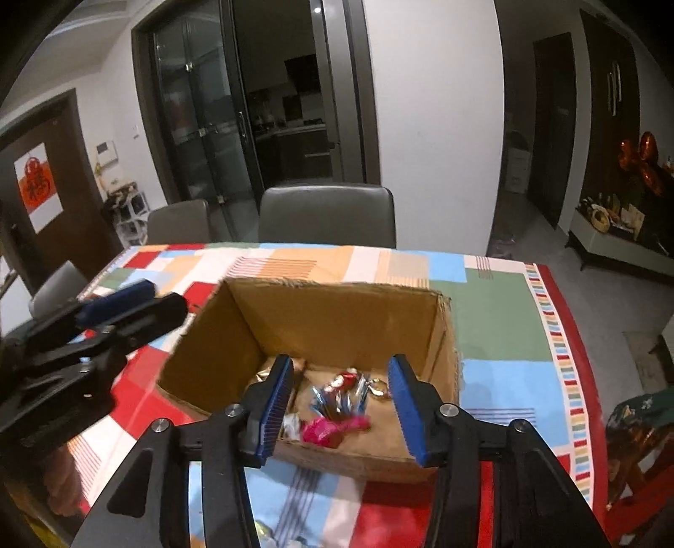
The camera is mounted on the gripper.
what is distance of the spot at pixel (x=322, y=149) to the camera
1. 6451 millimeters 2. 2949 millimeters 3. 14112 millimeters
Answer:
2. 2949 millimeters
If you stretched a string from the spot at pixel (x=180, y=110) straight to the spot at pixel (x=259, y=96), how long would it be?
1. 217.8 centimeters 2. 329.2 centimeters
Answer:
1. 217.8 centimeters
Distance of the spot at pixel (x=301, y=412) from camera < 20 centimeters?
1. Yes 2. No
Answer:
2. No
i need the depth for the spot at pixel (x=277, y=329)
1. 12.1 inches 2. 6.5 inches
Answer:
1. 12.1 inches
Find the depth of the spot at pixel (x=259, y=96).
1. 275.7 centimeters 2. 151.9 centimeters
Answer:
1. 275.7 centimeters
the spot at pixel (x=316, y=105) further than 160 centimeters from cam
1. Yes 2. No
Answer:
1. Yes
